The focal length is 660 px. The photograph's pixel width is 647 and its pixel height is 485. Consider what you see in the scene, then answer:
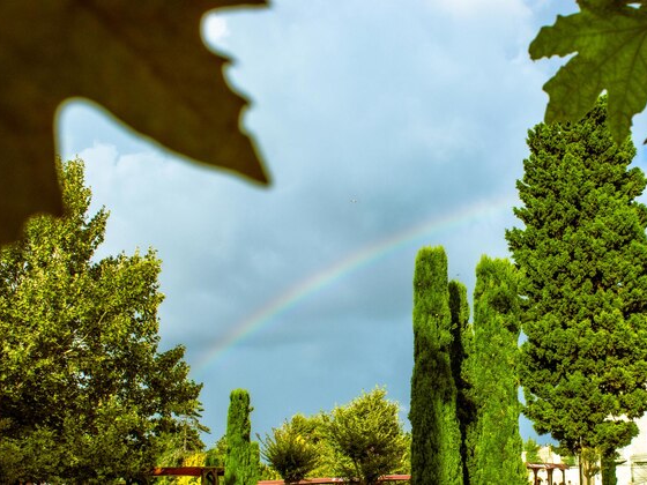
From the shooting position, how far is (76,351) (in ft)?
52.1

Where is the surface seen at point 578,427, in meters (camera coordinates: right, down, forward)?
(5.85, 4.26, 15.37)

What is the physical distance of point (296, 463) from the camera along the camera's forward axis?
2071cm

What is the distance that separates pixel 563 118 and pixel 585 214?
16827mm

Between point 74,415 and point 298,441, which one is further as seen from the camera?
point 298,441

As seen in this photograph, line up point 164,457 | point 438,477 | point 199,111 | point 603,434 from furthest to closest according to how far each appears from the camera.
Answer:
point 164,457, point 603,434, point 438,477, point 199,111

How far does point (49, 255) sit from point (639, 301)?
47.3 feet

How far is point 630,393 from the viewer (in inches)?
608

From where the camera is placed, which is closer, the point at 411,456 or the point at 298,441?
the point at 411,456

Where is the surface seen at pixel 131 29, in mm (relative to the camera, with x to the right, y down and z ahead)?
(-58, -64, 199)

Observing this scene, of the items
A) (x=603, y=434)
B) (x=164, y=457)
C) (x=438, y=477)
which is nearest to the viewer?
(x=438, y=477)

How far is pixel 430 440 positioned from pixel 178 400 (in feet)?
23.7

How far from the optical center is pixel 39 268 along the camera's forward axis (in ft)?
52.9

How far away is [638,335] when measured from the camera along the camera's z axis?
15623 mm

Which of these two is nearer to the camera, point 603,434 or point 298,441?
point 603,434

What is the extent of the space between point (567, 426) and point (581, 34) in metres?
16.1

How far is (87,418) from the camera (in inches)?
629

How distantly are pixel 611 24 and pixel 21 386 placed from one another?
15819mm

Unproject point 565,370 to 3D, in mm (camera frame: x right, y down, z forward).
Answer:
(5743, 3031, 15884)

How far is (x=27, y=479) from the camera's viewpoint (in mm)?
13761

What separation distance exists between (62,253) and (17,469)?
571 centimetres

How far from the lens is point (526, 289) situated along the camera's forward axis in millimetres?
16779

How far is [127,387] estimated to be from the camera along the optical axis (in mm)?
16806
